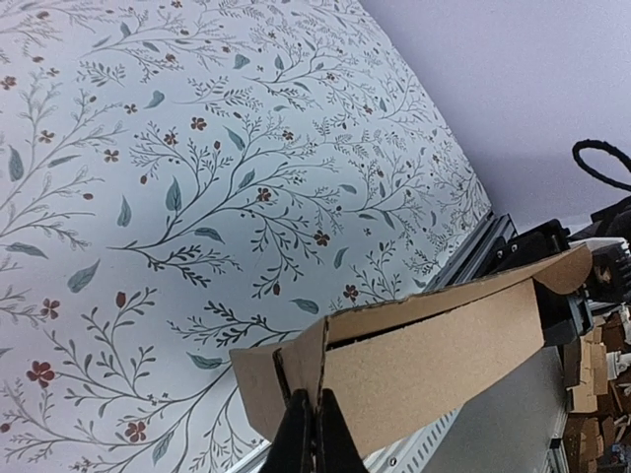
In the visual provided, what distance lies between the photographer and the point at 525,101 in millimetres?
563

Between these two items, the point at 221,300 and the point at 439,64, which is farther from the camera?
the point at 439,64

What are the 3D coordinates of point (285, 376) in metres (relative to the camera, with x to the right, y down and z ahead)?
(-0.010, 0.053, 0.115)

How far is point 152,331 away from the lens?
0.718ft

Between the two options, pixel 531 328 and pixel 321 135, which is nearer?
pixel 531 328

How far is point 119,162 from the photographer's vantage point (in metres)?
0.246

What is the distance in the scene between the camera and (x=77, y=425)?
6.38 inches

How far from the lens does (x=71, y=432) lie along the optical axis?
15.7 cm

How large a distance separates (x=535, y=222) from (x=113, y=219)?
75.7 centimetres

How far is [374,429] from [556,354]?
2.728 feet

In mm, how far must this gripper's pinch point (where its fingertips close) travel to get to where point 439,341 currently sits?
73

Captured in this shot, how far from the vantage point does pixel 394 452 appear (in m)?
0.295

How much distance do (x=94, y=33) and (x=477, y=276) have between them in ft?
2.028

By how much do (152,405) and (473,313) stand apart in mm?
216

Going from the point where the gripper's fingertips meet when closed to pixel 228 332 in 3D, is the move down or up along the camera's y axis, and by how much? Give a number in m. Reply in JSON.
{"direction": "down", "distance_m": 0.027}

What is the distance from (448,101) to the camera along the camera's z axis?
681mm

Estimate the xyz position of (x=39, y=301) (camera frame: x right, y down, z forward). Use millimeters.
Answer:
(-189, 48, 177)

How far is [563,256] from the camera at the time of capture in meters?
0.163

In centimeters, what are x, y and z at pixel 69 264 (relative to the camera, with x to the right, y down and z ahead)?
(-17.5, 2.4, 19.8)

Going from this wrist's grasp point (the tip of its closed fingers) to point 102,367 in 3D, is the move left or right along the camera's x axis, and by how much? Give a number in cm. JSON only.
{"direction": "left", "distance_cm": 14.6}

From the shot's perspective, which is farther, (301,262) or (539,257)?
(301,262)

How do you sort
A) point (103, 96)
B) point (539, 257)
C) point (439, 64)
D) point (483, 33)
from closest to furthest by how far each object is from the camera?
point (539, 257), point (103, 96), point (483, 33), point (439, 64)

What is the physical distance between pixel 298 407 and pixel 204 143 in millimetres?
275

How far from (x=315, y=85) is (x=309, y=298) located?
0.954 ft

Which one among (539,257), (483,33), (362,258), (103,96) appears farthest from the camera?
(483,33)

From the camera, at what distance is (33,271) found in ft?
0.588

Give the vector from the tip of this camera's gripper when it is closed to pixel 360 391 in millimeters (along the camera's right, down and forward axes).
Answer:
(18, 8, 23)
